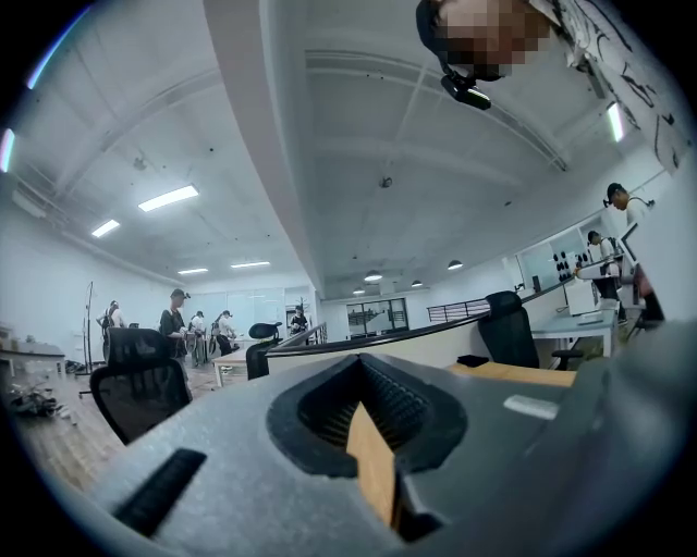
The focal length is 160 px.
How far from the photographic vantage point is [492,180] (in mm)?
2765

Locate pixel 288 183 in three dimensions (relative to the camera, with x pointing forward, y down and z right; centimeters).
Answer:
(109.6, -69.6, -50.0)

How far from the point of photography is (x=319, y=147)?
6.791 feet

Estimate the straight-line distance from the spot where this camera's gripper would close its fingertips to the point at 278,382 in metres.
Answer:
0.06

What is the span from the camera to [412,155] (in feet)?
7.69

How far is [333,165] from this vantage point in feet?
8.01

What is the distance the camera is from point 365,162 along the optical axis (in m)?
2.46

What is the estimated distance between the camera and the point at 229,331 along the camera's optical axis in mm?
3774

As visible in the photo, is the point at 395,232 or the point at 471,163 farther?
the point at 395,232

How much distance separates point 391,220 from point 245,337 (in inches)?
216.48

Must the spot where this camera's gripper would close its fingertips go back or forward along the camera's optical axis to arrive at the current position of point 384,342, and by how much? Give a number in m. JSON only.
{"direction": "forward", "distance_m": 0.775}

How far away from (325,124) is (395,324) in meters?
6.49

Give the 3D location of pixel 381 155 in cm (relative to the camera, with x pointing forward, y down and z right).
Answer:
(233.5, -198.8, 44.8)

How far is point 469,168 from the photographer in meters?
2.54

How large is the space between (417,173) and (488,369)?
3.25 meters

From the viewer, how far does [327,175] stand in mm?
2614

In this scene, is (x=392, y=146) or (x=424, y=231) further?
(x=424, y=231)

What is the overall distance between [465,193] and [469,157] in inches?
42.98

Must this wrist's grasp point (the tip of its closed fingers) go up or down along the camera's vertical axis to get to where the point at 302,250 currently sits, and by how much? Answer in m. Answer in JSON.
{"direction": "up", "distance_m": 0.416}

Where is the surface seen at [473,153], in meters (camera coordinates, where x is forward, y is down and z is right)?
(2.209, -2.240, 2.180)

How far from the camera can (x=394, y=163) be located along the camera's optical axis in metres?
2.51

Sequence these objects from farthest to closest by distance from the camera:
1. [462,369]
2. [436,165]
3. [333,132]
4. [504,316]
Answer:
1. [436,165]
2. [333,132]
3. [504,316]
4. [462,369]

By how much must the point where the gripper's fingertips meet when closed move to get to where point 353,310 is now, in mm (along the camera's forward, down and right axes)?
(6233, 1329, -47)

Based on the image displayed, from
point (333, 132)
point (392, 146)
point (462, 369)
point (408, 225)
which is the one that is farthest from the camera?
point (408, 225)

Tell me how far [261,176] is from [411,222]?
13.423 ft

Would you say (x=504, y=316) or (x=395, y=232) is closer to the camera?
(x=504, y=316)

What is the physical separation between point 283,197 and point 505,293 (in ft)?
6.26
